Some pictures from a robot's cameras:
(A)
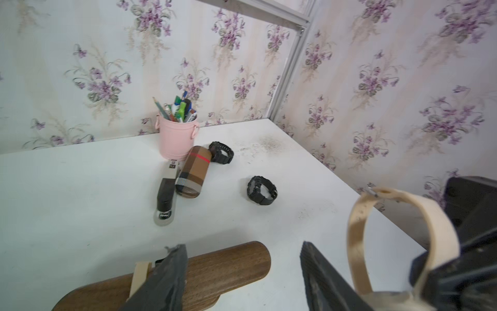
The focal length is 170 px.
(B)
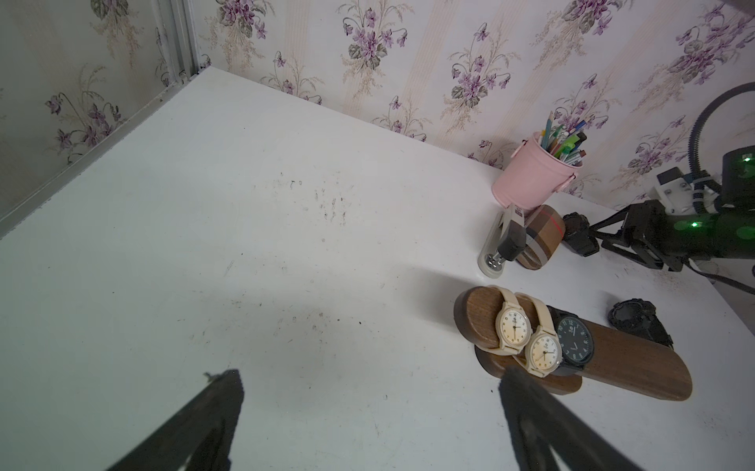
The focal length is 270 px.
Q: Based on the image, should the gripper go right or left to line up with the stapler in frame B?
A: right
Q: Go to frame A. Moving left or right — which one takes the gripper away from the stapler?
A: right
